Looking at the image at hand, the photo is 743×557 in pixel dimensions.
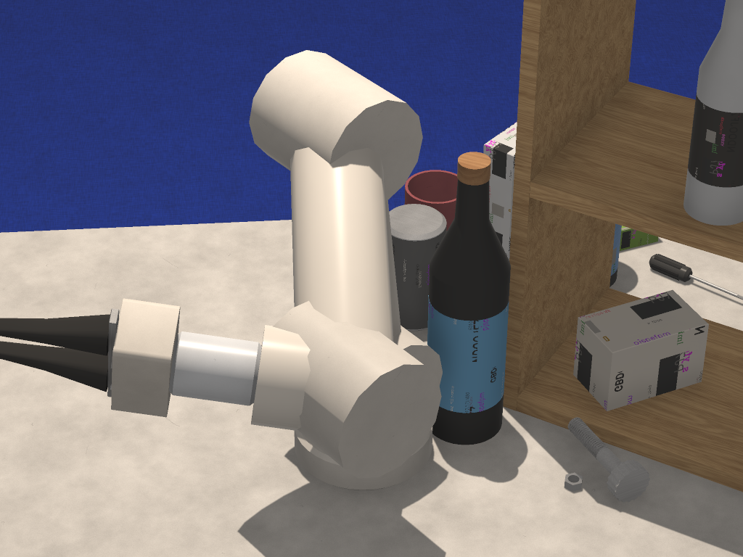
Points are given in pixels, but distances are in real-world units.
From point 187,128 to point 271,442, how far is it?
6.602ft

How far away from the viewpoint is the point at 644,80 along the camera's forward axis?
397.6 centimetres

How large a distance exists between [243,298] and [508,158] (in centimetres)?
32.6

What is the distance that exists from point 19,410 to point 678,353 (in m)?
0.654

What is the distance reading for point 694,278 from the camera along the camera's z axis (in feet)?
6.831

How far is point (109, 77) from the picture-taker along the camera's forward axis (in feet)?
13.039

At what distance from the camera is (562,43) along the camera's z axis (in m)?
1.722

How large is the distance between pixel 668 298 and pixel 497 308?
0.729 ft

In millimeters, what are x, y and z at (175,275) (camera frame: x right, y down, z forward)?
(-215, -3, 2098)

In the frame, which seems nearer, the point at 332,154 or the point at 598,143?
the point at 332,154

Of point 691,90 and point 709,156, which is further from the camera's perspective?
point 691,90

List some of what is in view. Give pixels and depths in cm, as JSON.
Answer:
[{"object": "nut", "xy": [574, 484], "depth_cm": 180.5}, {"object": "bottle", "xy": [469, 312], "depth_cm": 177.4}]

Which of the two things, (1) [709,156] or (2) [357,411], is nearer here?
(2) [357,411]

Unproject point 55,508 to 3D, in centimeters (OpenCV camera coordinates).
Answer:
(-29.5, 21.5, 178.7)

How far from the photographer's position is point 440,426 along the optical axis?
1864mm

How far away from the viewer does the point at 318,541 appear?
5.749 ft

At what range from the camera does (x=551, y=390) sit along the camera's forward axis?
6.263 feet

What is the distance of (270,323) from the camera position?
202.8 centimetres
